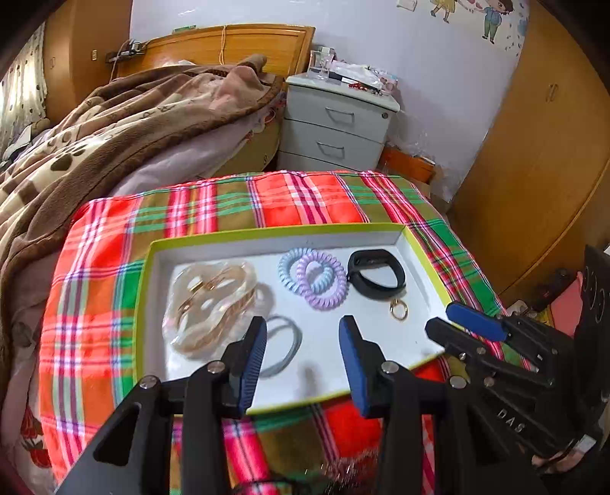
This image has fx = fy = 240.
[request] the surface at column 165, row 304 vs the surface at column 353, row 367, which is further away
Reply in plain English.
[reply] Probably the surface at column 165, row 304.
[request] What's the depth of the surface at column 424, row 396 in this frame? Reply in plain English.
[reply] That's 6.5 cm.
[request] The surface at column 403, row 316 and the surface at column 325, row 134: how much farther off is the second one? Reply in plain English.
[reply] It's 54.6 cm farther away.
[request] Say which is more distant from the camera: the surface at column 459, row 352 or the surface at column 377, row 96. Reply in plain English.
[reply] The surface at column 377, row 96, by depth.
